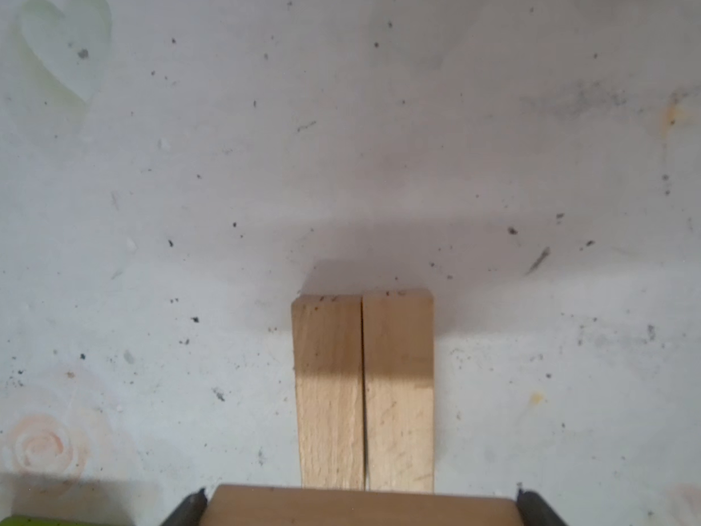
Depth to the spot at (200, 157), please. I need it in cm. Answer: Maybe 14.5 cm.
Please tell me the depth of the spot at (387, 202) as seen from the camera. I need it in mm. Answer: That's 141 mm.
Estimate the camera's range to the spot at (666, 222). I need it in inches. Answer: That's 5.2 in.
